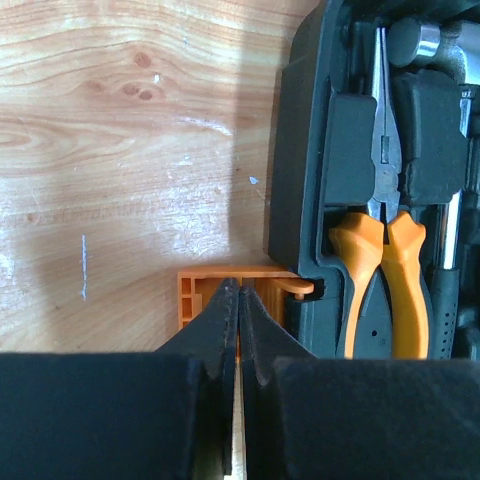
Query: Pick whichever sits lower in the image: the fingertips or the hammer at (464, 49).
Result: the fingertips
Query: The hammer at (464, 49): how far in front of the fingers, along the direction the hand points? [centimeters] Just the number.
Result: 8.4
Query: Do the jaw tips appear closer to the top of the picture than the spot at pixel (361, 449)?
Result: yes
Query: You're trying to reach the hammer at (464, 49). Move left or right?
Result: right
